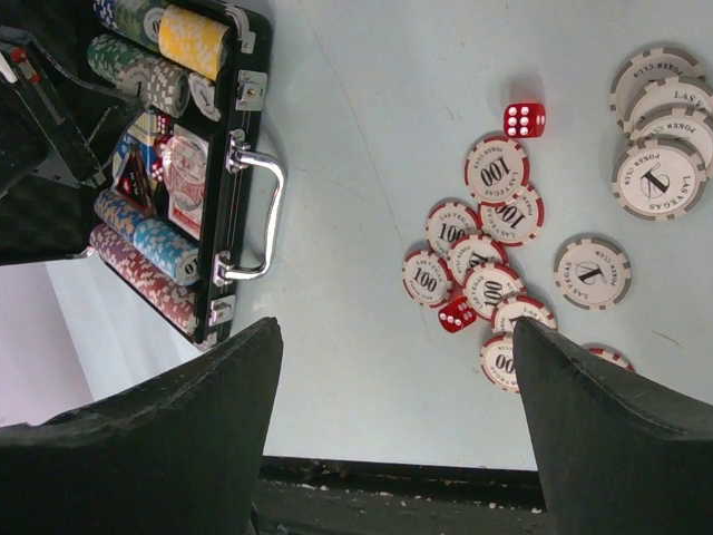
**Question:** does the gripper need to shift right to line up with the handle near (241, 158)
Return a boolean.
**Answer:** False

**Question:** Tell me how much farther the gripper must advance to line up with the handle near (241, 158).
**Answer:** Roughly 8.3 in.

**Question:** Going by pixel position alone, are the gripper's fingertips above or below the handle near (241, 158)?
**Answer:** Below.

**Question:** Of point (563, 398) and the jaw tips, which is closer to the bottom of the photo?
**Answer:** Point (563, 398).

